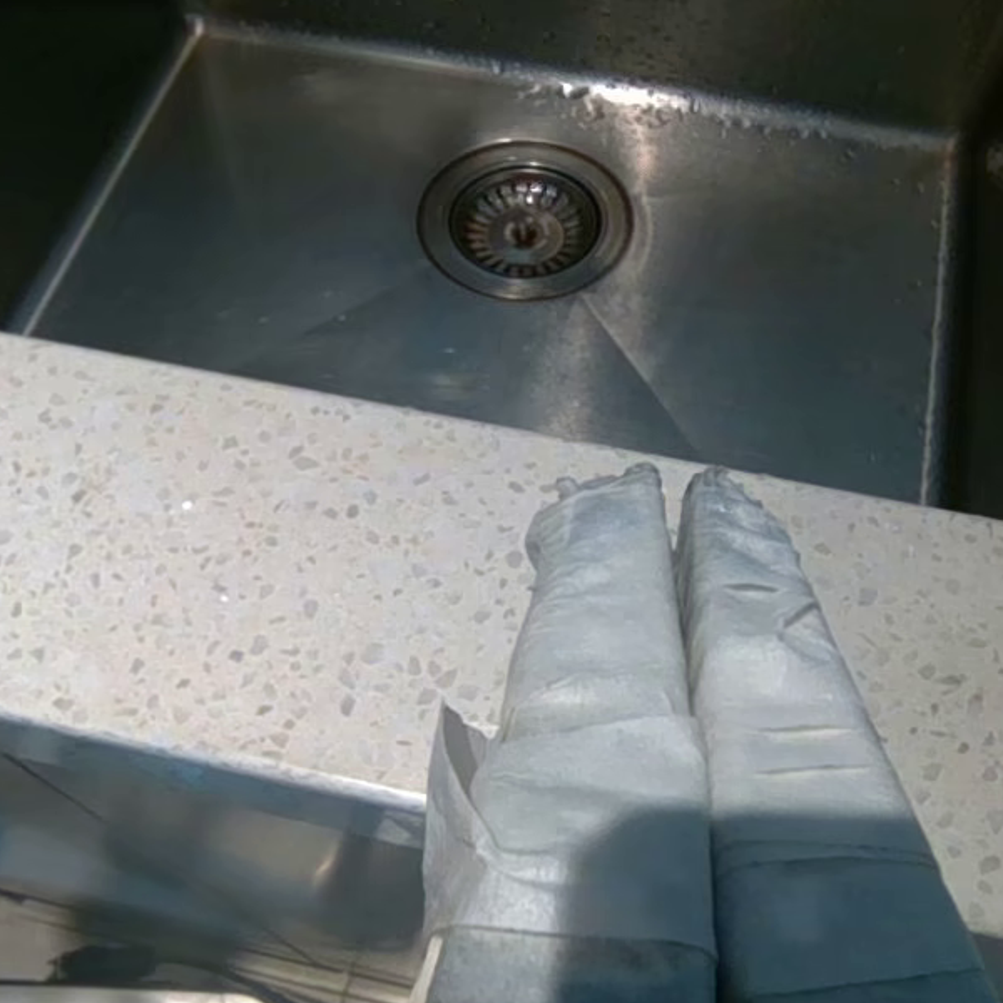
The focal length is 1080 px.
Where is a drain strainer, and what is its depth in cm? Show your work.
Position in the image: (524, 221)
Endpoints: (420, 220), (629, 220)
Apparent size = 629 - 420 = 209 px
True size ≈ 11.4 cm
Depth = focal length × true size / apparent size = 1080 × 11.4 / 209 = 58.9 cm
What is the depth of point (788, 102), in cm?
61.2
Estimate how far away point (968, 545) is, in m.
0.260
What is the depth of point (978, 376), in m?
0.491
